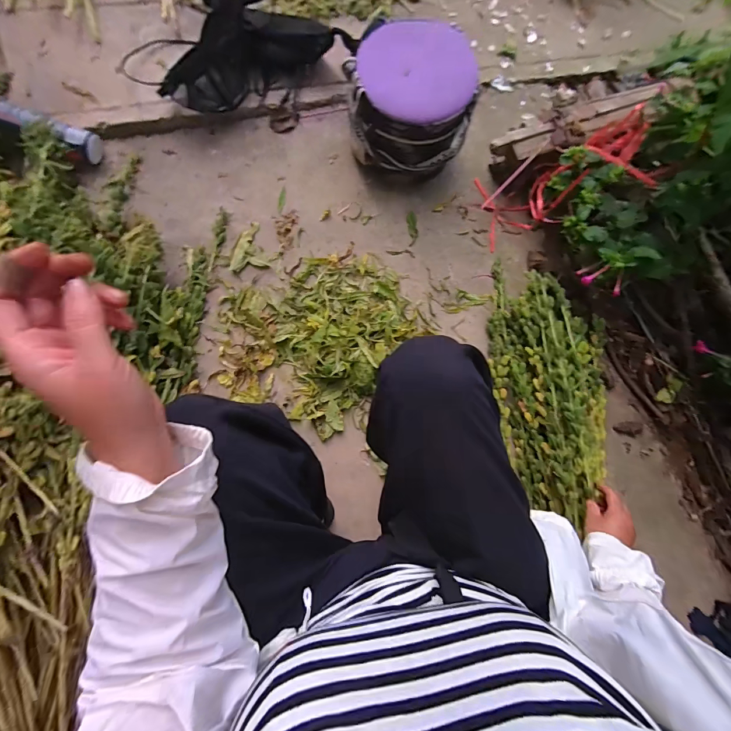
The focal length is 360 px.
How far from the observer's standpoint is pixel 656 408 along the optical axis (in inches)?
29.93

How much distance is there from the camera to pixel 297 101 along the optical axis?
841 millimetres

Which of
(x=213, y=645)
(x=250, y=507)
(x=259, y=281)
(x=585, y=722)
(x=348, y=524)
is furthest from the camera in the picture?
(x=259, y=281)

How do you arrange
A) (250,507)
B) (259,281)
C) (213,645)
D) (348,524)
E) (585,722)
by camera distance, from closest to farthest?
1. (585,722)
2. (213,645)
3. (250,507)
4. (348,524)
5. (259,281)

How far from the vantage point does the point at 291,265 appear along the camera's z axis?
80.7 cm

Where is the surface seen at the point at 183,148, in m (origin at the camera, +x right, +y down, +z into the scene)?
(-0.426, -0.508, 0.838)

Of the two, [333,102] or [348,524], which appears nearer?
[348,524]

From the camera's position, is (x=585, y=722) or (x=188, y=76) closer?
(x=585, y=722)

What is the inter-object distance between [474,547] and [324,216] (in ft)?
2.38

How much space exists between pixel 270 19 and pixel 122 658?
44.14 inches

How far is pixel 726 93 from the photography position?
1.625 ft

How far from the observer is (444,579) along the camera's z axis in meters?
0.34

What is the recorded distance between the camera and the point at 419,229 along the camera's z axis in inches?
32.77

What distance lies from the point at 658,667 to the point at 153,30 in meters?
1.36

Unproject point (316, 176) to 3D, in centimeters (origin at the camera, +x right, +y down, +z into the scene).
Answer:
(-11.4, -44.1, 83.7)

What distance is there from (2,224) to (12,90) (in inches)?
17.17

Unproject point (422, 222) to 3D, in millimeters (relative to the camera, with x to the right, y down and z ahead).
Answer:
(133, -334, 837)

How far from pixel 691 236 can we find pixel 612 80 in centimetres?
51.9

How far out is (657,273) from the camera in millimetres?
701

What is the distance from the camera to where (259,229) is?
0.81 m

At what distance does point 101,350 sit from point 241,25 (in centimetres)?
90.6

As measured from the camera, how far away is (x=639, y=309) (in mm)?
783

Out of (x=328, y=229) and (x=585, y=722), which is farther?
(x=328, y=229)
